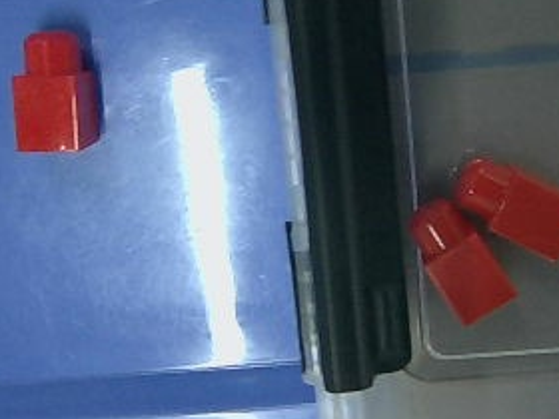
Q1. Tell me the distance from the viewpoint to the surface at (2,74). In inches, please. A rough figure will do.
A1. 19

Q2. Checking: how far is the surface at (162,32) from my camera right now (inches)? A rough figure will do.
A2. 18

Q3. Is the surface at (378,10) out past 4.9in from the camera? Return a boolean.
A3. true

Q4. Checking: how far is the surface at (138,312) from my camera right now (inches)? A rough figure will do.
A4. 19

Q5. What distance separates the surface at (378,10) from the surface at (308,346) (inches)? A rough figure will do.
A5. 4

